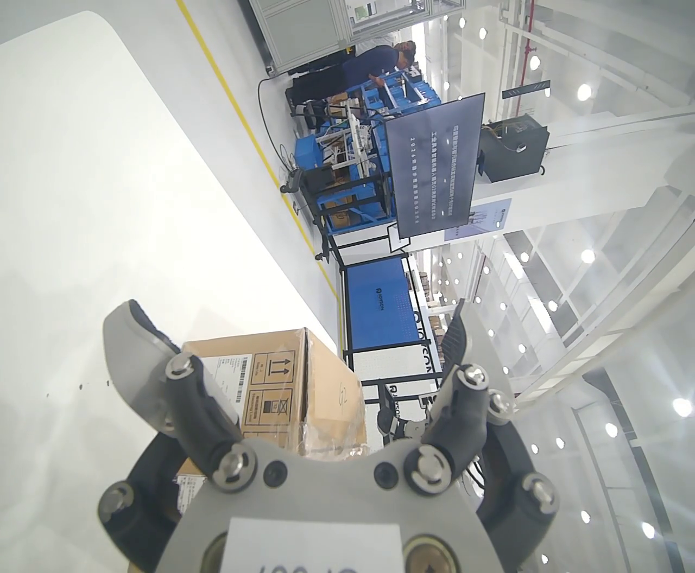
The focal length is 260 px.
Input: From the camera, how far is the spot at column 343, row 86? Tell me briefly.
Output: 9.8 ft.
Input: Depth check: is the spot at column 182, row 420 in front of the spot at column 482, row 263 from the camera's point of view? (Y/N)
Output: Y.
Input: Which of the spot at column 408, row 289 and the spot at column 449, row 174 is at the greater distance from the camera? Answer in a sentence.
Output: The spot at column 408, row 289 is deeper.
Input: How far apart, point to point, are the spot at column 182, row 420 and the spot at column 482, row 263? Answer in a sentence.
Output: It's about 19.8 ft.
